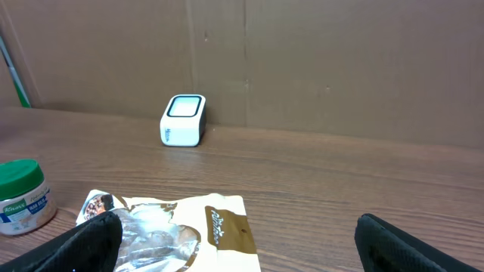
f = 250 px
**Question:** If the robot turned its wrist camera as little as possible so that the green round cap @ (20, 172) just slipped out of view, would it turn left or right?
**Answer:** right

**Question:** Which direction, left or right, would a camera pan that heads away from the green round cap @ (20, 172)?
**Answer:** right

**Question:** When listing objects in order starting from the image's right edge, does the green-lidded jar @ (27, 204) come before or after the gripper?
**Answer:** after

